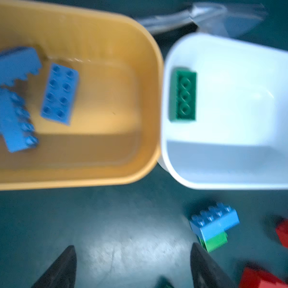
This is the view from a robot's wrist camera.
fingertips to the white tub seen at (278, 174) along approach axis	15.2cm.
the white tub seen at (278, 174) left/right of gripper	Right.
